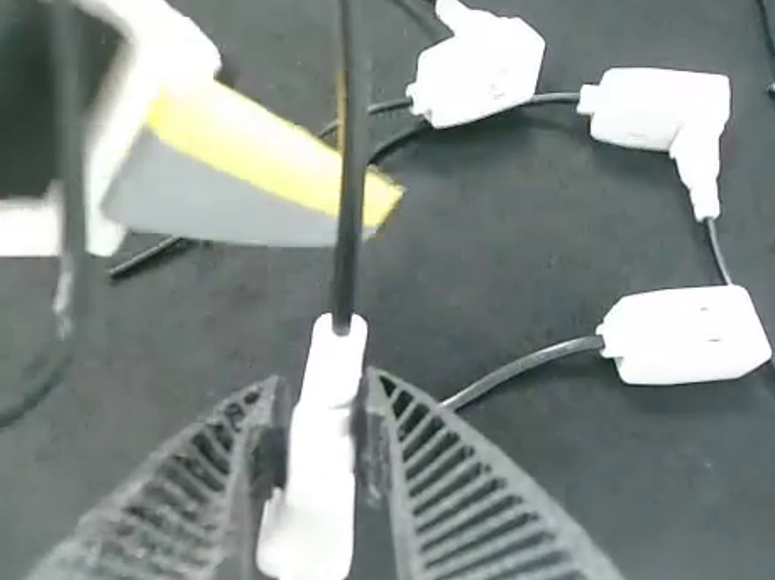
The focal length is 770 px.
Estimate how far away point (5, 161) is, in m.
0.130
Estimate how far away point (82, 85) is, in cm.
13.0
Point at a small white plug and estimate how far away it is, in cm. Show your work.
Location: (689, 333)
Edges: (605, 342), (764, 329)
Size in the image = sqrt((764 - 605)^2 + (342 - 329)^2) = 160 px
True size: about 5.5 cm
Distance = focal length * true size / size in the image = 770 * 5.5 / 160 = 26.5 cm
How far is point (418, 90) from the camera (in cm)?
30.3
